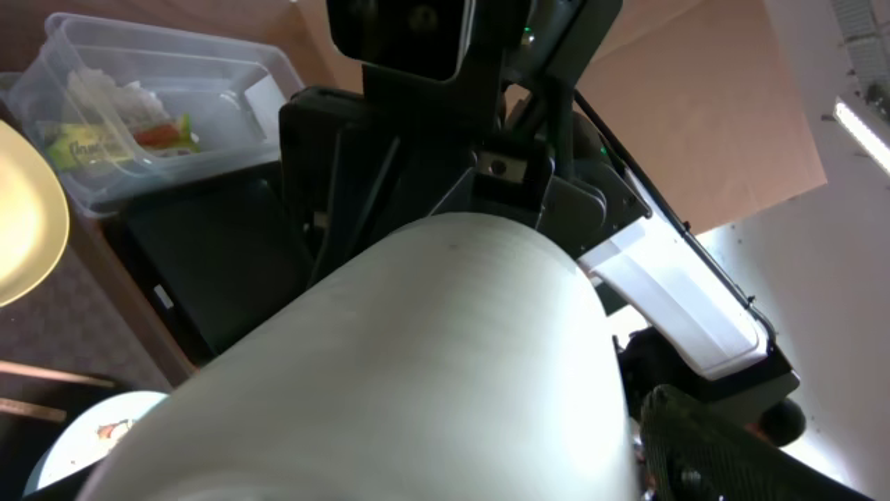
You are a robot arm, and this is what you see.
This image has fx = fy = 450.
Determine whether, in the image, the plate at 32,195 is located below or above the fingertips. above
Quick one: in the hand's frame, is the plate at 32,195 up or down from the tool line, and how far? down 4.7 centimetres
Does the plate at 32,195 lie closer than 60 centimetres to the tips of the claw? yep
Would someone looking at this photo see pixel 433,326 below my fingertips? nope
